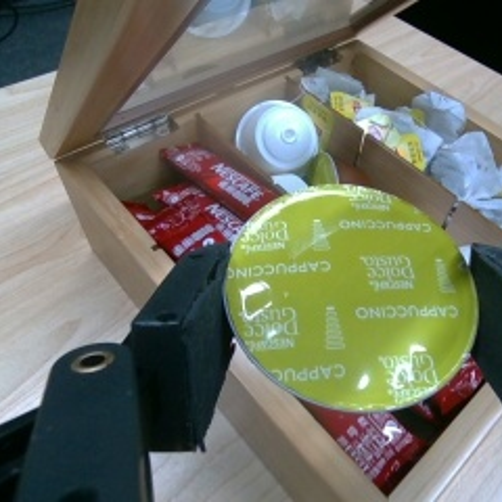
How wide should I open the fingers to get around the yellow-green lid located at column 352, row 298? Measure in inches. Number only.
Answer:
1.8
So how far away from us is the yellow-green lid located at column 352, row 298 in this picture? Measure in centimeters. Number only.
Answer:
8.1
